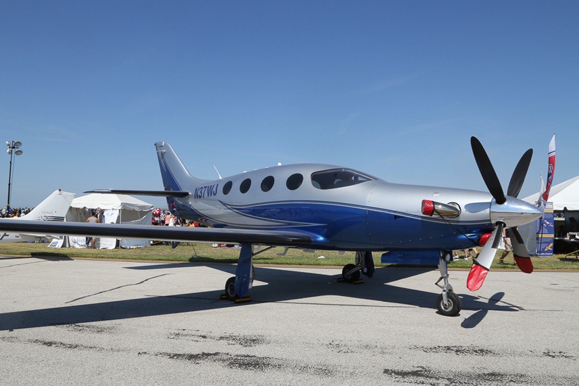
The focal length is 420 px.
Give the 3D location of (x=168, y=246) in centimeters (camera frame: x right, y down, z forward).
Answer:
(-691, 306, 2392)

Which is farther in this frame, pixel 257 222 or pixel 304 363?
pixel 257 222

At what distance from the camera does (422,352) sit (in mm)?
5322

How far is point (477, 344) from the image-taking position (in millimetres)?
5689

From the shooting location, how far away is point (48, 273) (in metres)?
12.2

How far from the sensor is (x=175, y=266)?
1473cm

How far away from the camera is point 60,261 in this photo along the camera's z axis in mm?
15652

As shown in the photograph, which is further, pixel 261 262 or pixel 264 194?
pixel 261 262

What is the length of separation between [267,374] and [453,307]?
4012mm

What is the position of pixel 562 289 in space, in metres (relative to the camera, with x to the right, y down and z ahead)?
(6.43, 2.28, 10.16)

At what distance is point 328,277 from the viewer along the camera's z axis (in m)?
12.4

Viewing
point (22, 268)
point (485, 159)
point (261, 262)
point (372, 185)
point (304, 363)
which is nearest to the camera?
point (304, 363)

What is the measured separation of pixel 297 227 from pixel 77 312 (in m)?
4.48

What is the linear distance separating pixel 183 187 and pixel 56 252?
29.0ft

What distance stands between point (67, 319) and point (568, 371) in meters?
7.07

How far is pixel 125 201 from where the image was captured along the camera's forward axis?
973 inches

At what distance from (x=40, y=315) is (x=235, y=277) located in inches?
138

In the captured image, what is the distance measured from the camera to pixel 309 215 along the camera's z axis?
8.85m

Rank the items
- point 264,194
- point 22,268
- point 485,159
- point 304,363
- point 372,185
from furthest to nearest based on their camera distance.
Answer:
point 22,268 → point 264,194 → point 372,185 → point 485,159 → point 304,363

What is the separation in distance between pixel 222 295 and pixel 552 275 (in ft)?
33.0

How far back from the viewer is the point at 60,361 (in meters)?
4.89

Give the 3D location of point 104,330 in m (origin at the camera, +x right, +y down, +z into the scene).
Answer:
(-2.77, 2.05, 6.30)

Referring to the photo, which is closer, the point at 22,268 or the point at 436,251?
the point at 436,251
